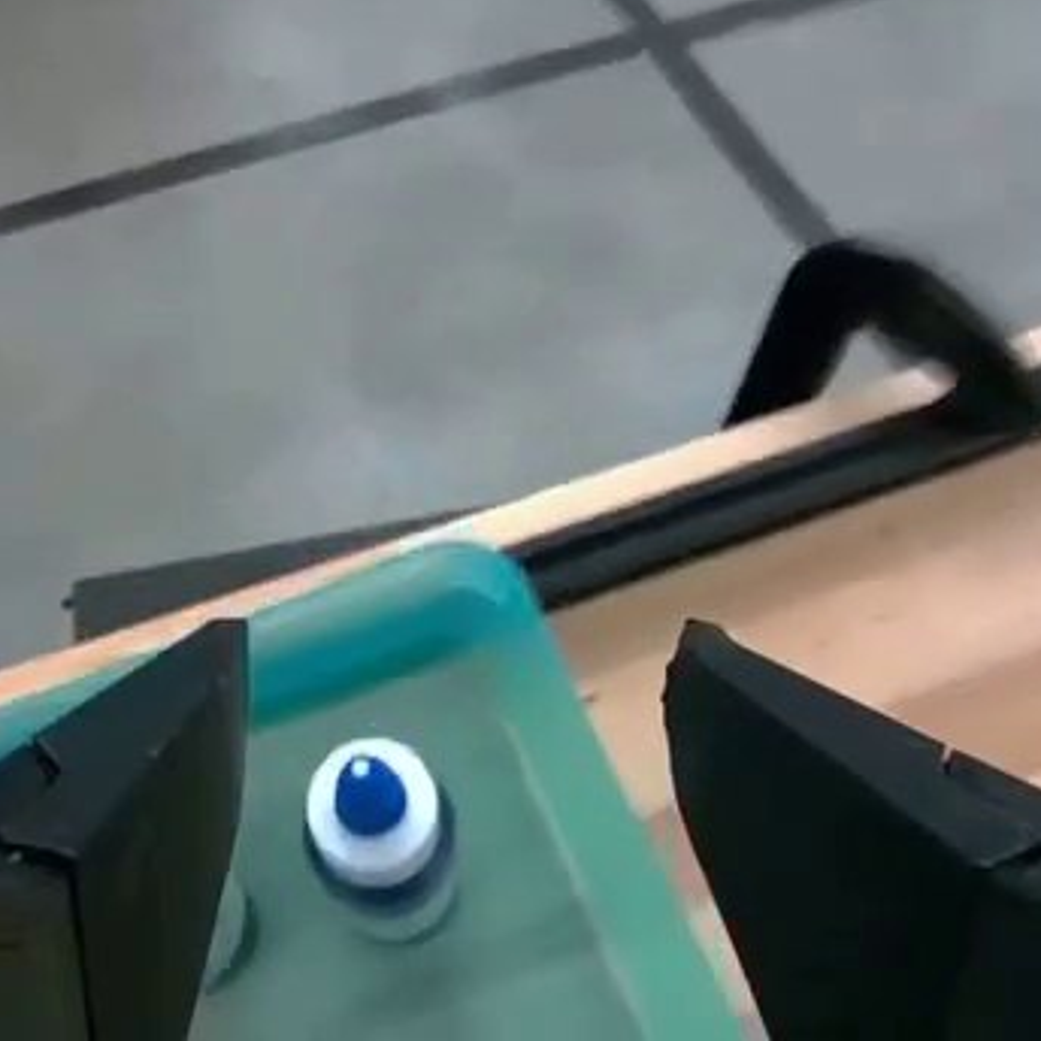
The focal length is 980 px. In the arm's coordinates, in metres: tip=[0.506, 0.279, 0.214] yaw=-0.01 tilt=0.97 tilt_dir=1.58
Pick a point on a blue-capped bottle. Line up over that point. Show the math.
Blue-capped bottle: at (379, 827)
Spot straight below the gripper: (435, 984)
Offset right in the picture ≈ -0.012 m
Offset up in the picture ≈ 0.012 m
Picture right, in the arm's axes = (cos(yaw), sin(yaw)) = (cos(-0.01), sin(-0.01)) = (1.000, -0.010)
Picture up, in the arm's axes = (-sin(yaw), cos(yaw)) = (0.010, 1.000)
Move = offset right * picture right + offset up * picture up = -0.012 * (1.000, -0.010) + 0.012 * (0.010, 1.000) = (-0.012, 0.012) m
New position = tip + move = (0.506, 0.279) + (-0.012, 0.012) = (0.494, 0.291) m
Distance to move = sqrt((-0.012)^2 + 0.012^2) = 0.017 m
Lined up to begin with (within 0.02 m)? 0.017 < 0.02, so yes
